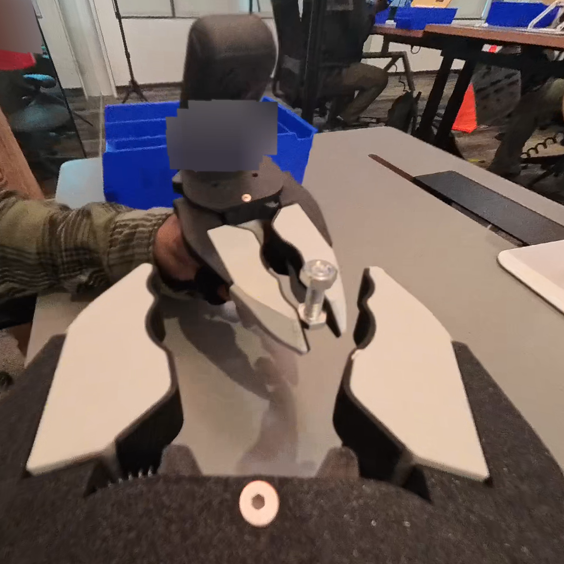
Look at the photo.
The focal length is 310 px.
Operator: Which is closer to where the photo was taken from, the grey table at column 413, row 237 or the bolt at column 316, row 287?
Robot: the bolt
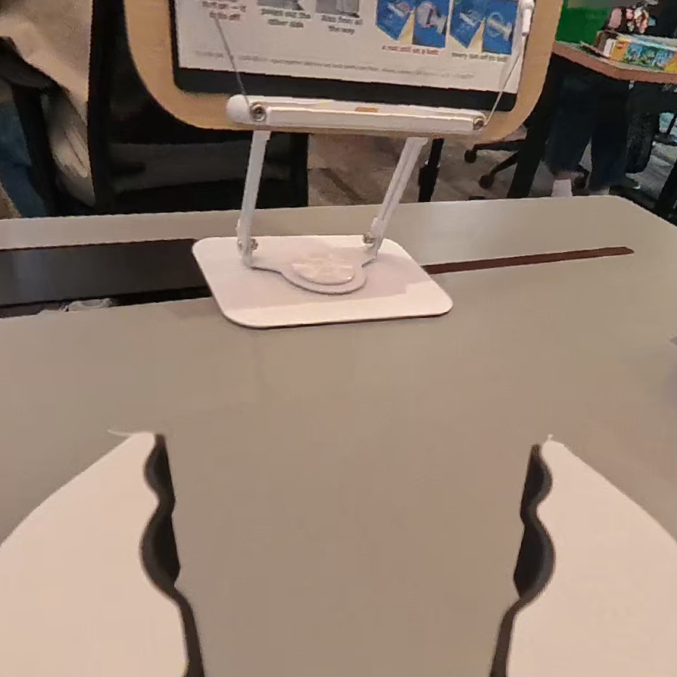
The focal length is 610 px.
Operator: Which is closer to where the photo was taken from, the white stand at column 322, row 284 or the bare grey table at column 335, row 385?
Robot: the bare grey table
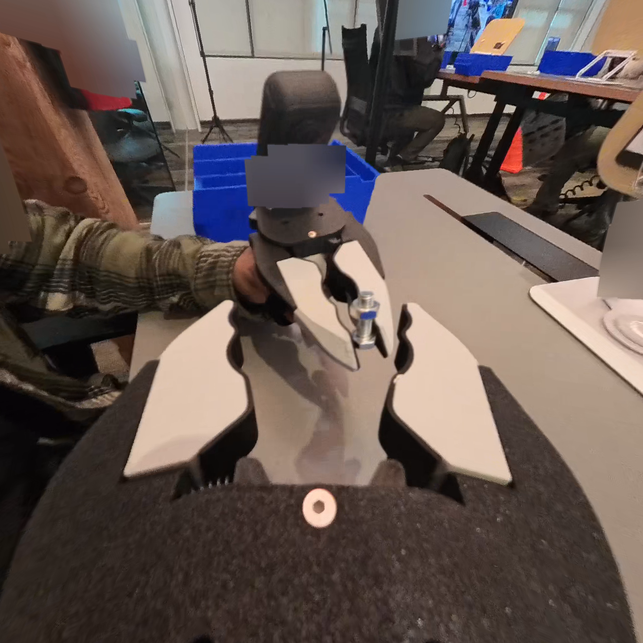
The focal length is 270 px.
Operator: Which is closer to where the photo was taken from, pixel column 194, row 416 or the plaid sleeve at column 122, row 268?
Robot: pixel column 194, row 416
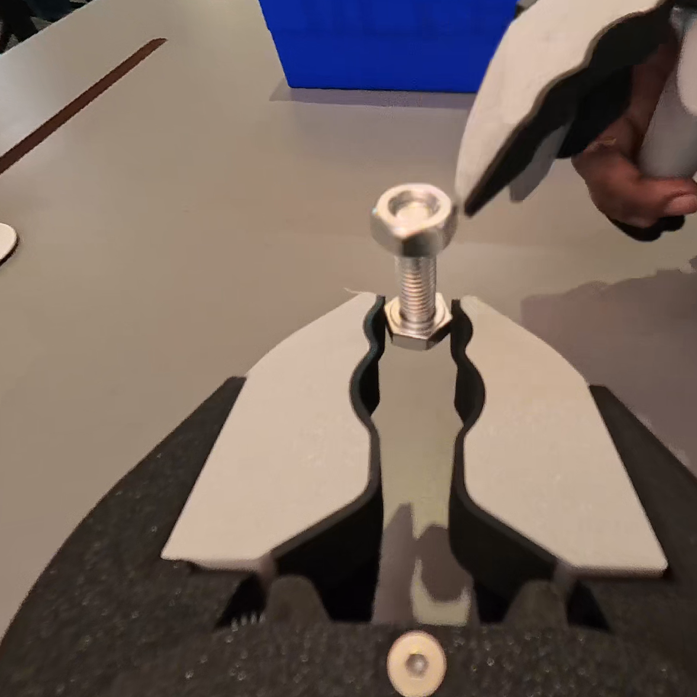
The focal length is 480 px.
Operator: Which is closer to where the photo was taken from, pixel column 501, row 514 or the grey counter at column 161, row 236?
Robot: pixel column 501, row 514
